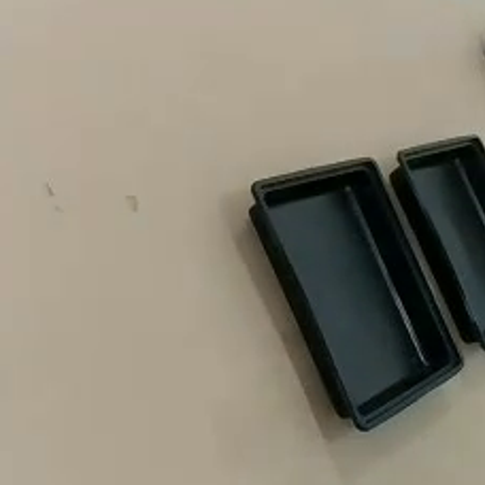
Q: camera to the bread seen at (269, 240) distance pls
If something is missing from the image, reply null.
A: null
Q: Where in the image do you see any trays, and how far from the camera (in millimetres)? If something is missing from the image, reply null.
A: (407, 269), 618 mm
